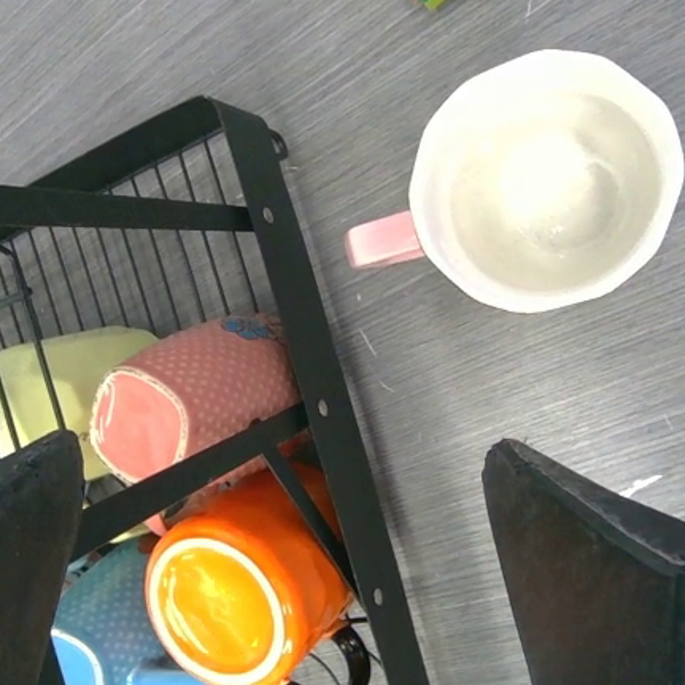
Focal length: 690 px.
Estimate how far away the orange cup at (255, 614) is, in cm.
31.7
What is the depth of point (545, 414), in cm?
33.8
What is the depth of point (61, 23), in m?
0.428
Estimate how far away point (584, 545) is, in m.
0.099
